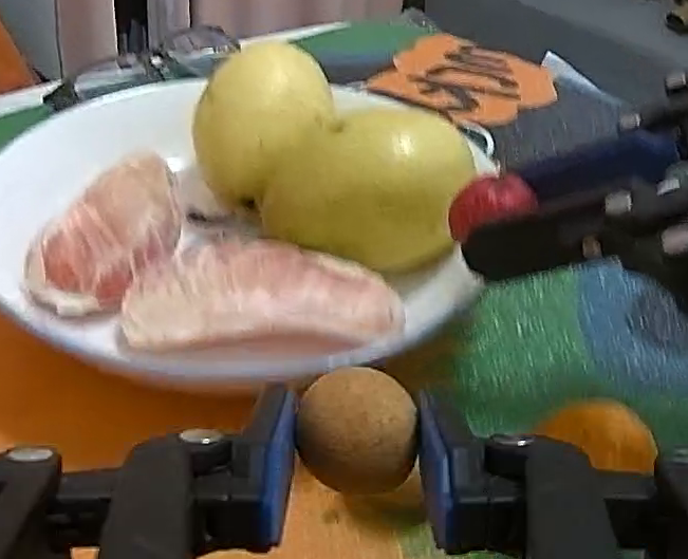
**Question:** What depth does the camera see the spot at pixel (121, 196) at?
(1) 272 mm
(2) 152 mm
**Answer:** (1) 272 mm

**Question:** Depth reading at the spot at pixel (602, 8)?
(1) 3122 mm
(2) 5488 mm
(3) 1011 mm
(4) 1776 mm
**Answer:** (4) 1776 mm

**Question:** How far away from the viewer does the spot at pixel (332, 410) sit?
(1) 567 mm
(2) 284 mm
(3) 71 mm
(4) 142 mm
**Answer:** (4) 142 mm

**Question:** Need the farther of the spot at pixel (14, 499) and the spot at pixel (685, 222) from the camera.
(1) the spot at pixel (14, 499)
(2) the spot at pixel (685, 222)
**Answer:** (2) the spot at pixel (685, 222)

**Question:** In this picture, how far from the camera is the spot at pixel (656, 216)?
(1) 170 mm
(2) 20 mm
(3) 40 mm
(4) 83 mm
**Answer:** (1) 170 mm

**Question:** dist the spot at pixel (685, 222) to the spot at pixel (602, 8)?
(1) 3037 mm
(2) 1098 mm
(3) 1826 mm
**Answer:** (3) 1826 mm

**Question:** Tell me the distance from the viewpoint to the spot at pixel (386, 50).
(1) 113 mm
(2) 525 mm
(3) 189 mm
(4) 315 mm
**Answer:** (2) 525 mm

